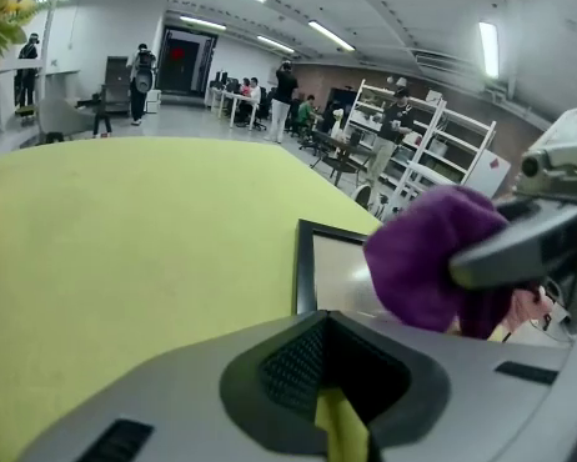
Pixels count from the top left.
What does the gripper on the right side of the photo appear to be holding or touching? It appears to be holding a crumpled purple item that looks like cloth.
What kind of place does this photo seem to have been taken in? It was taken in a large indoor workspace, like an office or lab, with people, desks and ceiling lights.
Tell me the distance from the viewpoint to the spot at <432, 255>. Estimated at 0.100 m.
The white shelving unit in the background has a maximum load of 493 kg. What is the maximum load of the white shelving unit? 493 kg
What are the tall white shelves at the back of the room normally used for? They are normally used for storing and organizing things.
